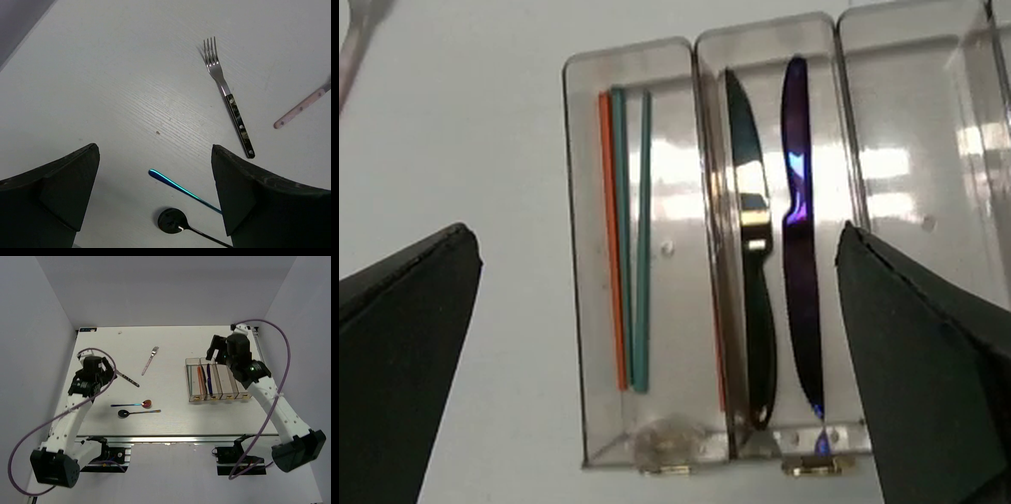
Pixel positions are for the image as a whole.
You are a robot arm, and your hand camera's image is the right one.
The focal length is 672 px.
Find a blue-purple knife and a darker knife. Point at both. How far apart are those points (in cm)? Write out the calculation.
Blue-purple knife: pixel (799, 212), depth ≈ 40.5 cm
Darker knife: pixel (753, 264), depth ≈ 40.5 cm
Difference across the image ≈ 4.2 cm
Depth difference = 40.5 − 40.5 = 0.0 cm
Total distance = √(difference across the image² + depth difference²) = √(4.2² + 0.0²) = 4.2 cm
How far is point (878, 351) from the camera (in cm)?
12.0
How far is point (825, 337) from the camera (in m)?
0.391
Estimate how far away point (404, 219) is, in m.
0.465
